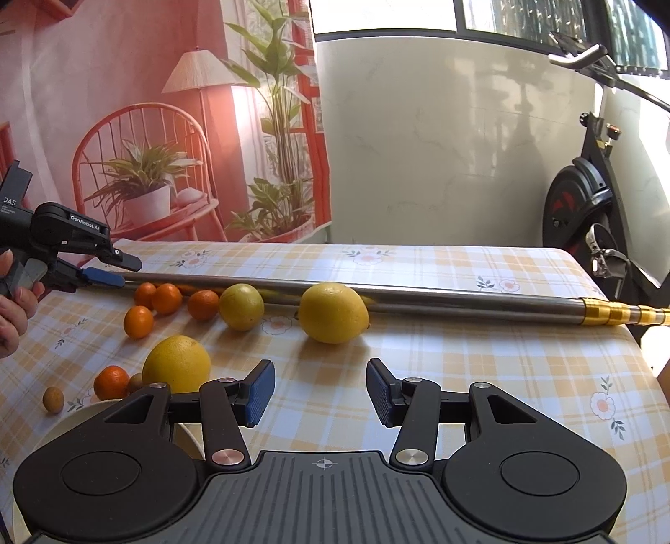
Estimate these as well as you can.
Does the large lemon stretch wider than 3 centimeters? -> Yes.
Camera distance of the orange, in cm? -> The orange appears at a camera distance of 22.5 centimeters.
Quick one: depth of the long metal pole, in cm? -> In camera coordinates, the long metal pole has a depth of 29.2 centimeters.
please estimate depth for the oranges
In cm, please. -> The distance from the camera to the oranges is 33.8 centimeters.
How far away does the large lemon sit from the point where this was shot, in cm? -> The large lemon sits 26.1 centimeters from the camera.
